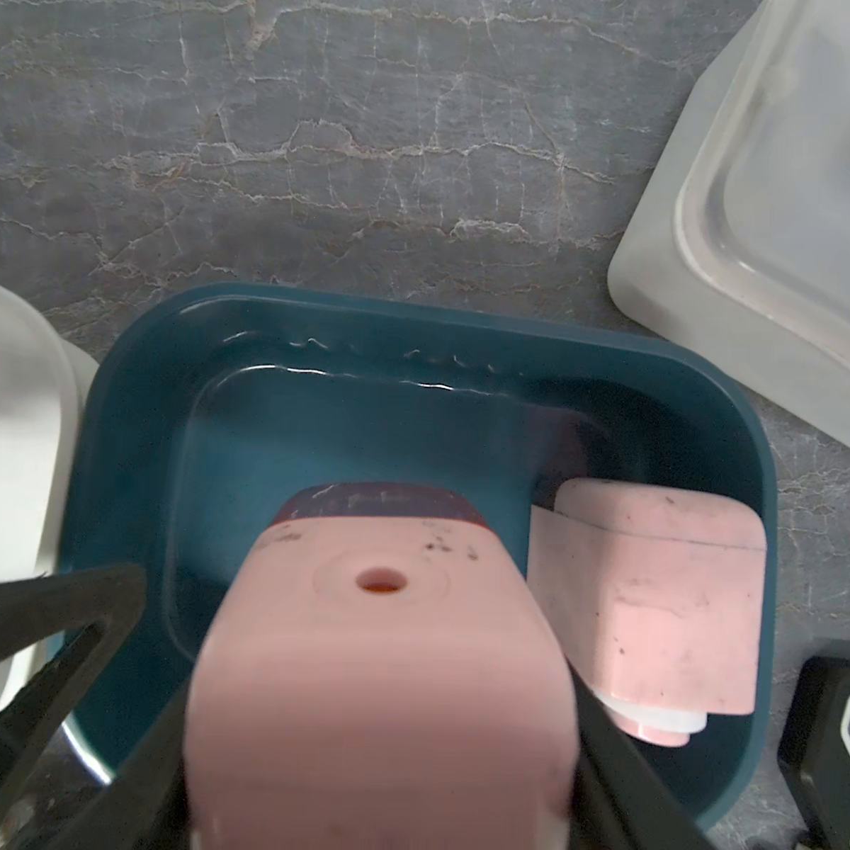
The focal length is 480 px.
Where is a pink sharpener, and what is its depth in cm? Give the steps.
Pixel: (380, 724)
Edges: (195, 666), (567, 666)
Size in pixels = 567 − 195 = 372 px
True size ≈ 5.7 cm
Depth = focal length × true size ÷ size in pixels = 480 × 5.7 ÷ 372 = 7.4 cm
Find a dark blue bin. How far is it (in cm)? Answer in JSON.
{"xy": [262, 391], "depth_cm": 22.4}
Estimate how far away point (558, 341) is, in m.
0.172
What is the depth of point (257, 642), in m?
0.072
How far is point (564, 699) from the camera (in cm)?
7.2
